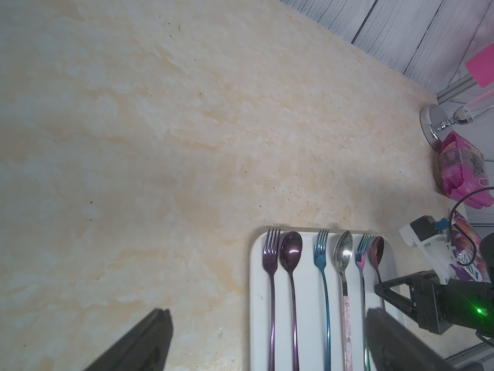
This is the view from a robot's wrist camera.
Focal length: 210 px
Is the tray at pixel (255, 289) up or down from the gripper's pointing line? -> down
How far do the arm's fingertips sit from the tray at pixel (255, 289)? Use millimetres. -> 188 millimetres
